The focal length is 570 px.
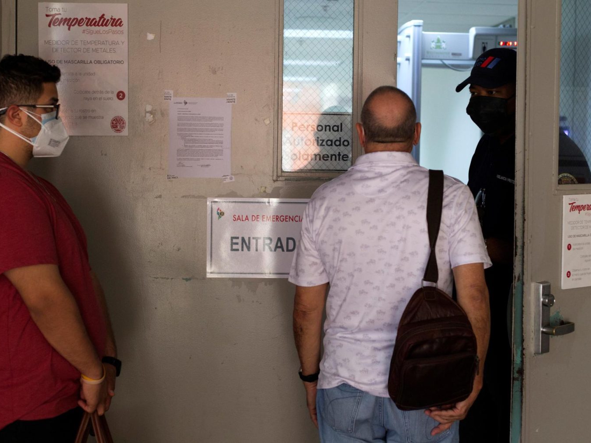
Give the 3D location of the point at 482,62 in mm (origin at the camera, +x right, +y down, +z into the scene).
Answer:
(840, -714, 2544)

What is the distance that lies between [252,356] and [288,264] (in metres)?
0.43

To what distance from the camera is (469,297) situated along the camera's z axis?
165 centimetres

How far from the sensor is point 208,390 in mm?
2457

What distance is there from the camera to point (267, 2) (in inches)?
95.7

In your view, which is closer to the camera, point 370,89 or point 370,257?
point 370,257

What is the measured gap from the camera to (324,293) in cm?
181

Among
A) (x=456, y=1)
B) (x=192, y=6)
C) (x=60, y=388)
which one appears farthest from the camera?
(x=456, y=1)

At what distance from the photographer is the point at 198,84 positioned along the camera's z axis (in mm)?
2422

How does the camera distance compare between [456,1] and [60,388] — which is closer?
[60,388]

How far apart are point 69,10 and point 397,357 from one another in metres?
1.96

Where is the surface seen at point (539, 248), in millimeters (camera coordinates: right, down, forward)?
(853, 94, 1977)

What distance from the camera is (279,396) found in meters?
2.47

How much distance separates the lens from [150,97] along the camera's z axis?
2420mm

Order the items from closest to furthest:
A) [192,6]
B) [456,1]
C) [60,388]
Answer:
[60,388] → [192,6] → [456,1]

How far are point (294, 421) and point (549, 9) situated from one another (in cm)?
191

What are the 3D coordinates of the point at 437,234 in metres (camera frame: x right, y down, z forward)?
(0.40, 0.04, 1.61)

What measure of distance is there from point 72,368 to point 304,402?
110 centimetres

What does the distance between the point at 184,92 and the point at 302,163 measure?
0.59 m

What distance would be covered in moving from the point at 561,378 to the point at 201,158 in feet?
5.42

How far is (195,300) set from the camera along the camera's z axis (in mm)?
2453

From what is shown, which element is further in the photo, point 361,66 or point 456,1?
point 456,1

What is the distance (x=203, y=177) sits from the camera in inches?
95.9
